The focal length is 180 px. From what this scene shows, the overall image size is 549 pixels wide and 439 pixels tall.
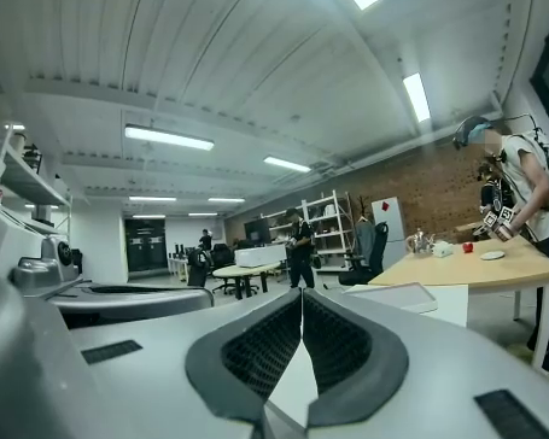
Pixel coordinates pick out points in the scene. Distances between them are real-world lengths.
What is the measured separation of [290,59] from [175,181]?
418.6 centimetres

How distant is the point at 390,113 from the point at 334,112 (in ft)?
3.406

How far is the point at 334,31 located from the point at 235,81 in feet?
3.841

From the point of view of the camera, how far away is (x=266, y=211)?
21.952ft

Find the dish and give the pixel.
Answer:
(396, 297)

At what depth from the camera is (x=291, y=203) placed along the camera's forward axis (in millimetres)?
5827

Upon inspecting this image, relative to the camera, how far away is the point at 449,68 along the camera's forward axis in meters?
1.206

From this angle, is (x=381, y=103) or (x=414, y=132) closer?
(x=381, y=103)

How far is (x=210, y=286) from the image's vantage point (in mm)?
4779

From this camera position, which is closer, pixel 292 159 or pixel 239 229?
pixel 292 159

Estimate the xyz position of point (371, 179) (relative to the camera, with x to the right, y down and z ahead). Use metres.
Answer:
(2.229, -0.923, 3.781)

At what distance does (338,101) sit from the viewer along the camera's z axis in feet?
7.080

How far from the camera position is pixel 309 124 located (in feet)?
8.982

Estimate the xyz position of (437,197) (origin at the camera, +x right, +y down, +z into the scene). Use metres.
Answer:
(3.163, -0.376, 2.708)

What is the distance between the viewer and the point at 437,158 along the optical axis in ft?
8.617

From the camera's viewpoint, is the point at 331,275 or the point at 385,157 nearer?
the point at 385,157

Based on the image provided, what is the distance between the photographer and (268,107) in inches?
88.81

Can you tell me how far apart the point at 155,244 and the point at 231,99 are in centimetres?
635.9
